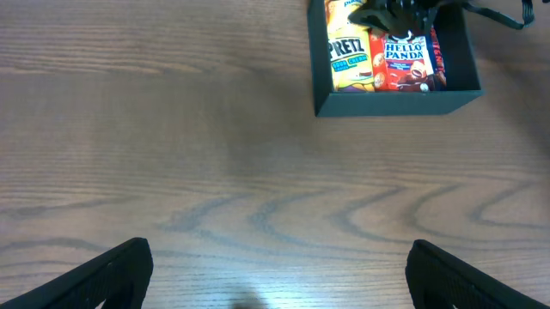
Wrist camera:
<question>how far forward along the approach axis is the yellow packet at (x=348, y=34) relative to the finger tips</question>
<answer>36.7 cm</answer>
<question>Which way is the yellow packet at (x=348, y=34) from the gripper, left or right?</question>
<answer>right</answer>
